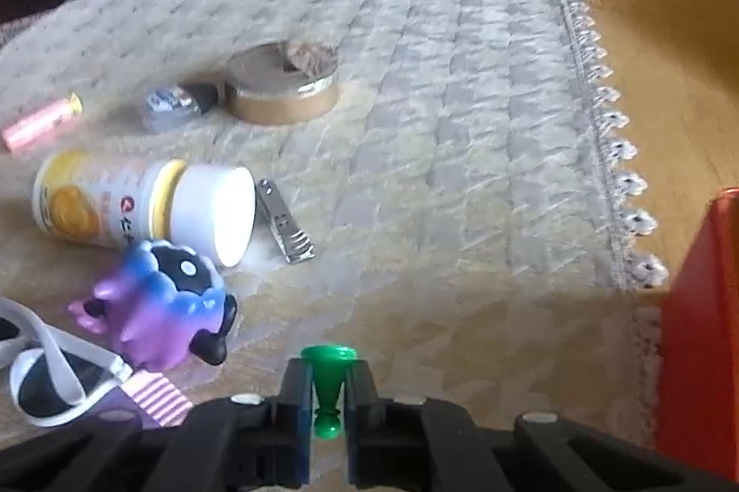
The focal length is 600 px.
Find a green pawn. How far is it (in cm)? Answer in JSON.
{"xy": [331, 360], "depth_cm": 13.1}
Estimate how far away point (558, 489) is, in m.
0.07
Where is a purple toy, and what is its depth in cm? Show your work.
Position in the image: (164, 306)
Edges: (120, 267), (213, 365)
Size in the image = sqrt((213 - 120)^2 + (365 - 267)^2) = 135 px
Real size ≈ 4.9 cm
Distance from the camera = focal length * real size / size in the image = 600 * 4.9 / 135 = 21.8 cm
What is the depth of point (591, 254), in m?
0.27
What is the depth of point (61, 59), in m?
0.47
